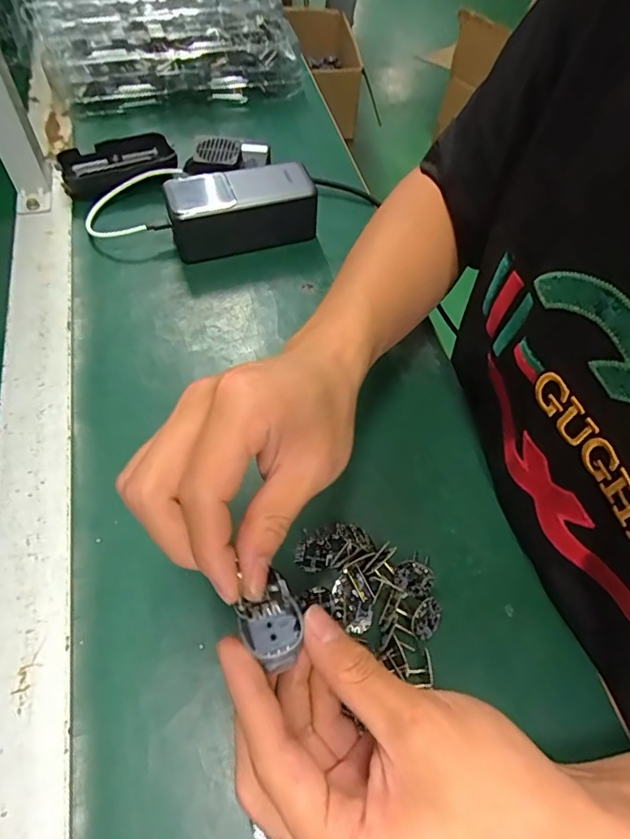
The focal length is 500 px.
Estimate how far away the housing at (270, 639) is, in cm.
19.8
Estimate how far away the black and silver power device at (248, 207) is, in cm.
45.7
